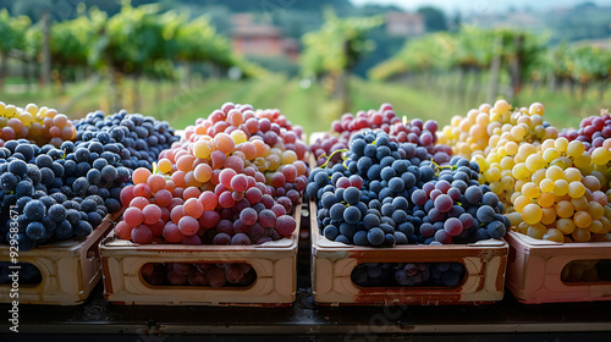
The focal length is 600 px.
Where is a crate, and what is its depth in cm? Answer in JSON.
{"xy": [257, 257], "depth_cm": 84.9}
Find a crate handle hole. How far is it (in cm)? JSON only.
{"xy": [198, 275], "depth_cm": 86.8}
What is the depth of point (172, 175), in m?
0.91
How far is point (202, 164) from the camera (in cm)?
88.9
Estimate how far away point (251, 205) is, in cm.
87.7
